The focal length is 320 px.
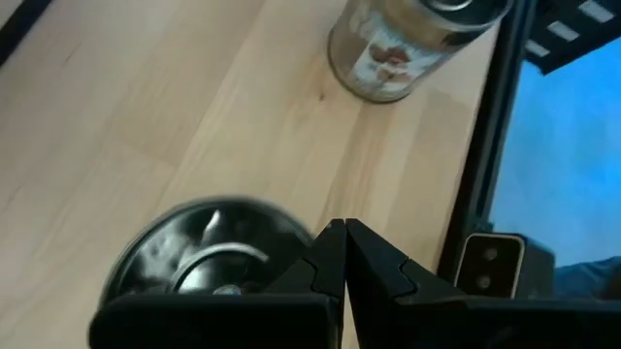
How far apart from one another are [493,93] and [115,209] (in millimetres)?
295

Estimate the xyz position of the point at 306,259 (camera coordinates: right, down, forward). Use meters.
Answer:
(-0.002, 0.019, 0.074)

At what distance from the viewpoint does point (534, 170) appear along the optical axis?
1.33 meters

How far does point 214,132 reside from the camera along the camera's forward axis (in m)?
0.20

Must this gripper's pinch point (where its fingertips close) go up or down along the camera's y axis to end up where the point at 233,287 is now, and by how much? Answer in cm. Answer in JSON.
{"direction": "down", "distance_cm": 4.6}

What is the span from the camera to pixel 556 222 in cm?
131.5

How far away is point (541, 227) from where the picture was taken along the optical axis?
50.74 inches

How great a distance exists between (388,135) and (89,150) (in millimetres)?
194

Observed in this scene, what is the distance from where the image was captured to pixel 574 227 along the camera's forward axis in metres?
1.34

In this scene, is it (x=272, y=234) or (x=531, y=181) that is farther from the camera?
(x=531, y=181)

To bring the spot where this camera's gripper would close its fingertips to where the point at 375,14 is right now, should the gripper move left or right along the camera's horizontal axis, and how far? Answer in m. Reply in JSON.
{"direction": "right", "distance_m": 0.024}

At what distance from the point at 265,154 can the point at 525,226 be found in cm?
140.3

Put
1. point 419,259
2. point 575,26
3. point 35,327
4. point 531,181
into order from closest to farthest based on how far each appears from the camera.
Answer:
point 35,327 → point 419,259 → point 575,26 → point 531,181

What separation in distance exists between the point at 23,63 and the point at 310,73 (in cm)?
17.1

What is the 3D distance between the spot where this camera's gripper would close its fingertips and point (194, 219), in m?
0.11

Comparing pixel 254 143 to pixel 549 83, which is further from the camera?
pixel 549 83

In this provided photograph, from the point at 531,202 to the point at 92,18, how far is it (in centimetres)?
153.3

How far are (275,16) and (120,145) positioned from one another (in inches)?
5.38

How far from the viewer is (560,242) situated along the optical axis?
130.2cm

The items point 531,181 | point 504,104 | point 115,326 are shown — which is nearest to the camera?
point 115,326

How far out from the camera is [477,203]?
0.24m

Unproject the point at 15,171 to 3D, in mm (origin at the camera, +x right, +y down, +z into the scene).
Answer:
(-161, -4, 168)

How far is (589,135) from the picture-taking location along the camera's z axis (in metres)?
1.46

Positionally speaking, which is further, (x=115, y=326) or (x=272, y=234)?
(x=272, y=234)

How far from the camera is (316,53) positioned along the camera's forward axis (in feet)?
0.76

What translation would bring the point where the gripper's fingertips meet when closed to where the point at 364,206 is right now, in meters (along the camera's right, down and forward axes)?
(0.026, 0.001, 0.110)

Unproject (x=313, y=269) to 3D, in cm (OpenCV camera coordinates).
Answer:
(0.0, 2.0, 6.8)
